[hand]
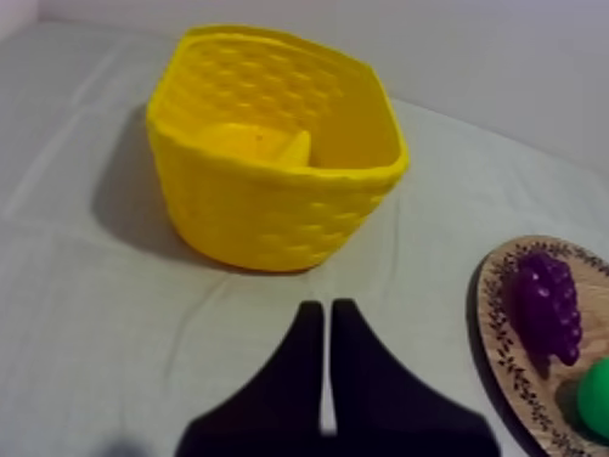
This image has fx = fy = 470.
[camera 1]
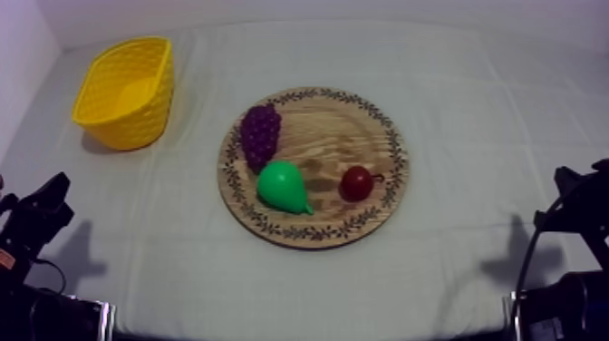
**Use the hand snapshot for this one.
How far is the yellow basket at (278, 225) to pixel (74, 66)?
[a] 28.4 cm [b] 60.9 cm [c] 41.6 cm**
[c] 41.6 cm

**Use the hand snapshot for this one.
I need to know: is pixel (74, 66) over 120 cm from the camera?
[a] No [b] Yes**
[a] No

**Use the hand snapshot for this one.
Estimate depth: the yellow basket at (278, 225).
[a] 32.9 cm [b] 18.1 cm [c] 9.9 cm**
[a] 32.9 cm

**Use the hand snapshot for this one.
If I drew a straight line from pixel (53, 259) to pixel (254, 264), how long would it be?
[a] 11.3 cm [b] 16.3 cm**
[b] 16.3 cm

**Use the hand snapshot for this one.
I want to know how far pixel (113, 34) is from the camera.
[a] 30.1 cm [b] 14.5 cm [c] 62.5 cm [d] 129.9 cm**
[c] 62.5 cm

